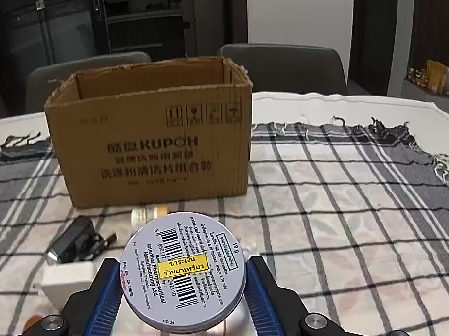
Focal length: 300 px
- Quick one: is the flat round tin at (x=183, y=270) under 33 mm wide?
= No
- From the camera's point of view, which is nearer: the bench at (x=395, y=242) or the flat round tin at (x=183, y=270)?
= flat round tin
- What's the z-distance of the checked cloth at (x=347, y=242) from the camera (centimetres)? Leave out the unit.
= 31
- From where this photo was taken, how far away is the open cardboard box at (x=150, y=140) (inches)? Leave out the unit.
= 13
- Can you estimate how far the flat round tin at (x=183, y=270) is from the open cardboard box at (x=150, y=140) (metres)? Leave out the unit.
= 0.23
